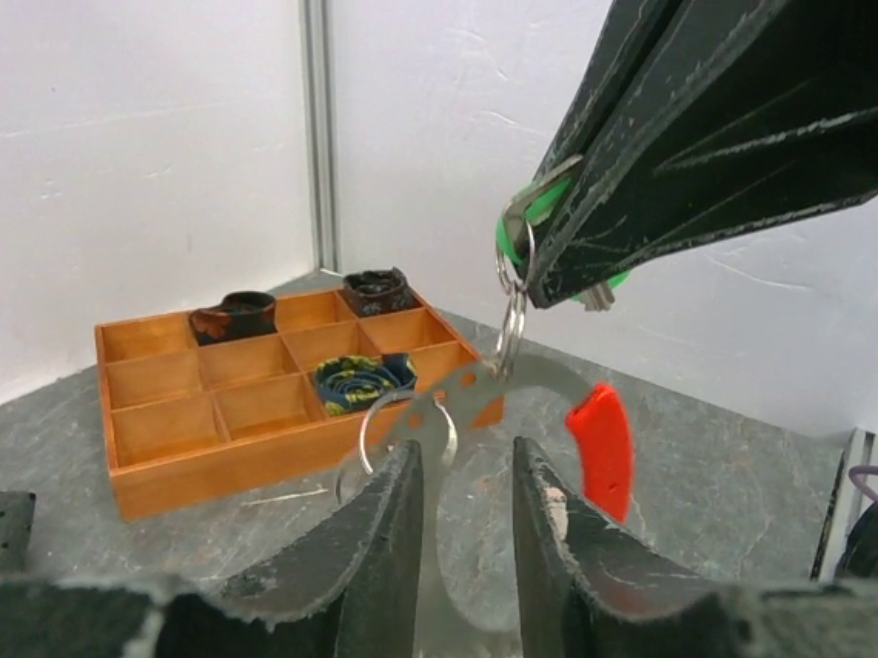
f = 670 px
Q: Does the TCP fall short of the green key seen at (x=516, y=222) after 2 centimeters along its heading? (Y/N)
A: Y
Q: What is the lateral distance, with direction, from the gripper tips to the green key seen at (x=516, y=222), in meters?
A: It comes to 0.01 meters to the right.
